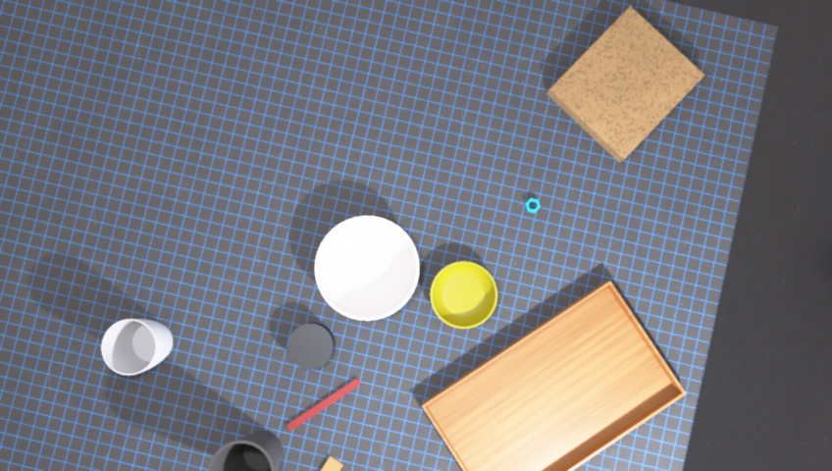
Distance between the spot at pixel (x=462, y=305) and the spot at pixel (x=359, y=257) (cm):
14.0
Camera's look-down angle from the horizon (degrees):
86
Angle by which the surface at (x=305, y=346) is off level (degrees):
0
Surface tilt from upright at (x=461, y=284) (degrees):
90
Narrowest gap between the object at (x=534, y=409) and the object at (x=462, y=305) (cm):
4.2
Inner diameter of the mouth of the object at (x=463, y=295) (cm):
7.6
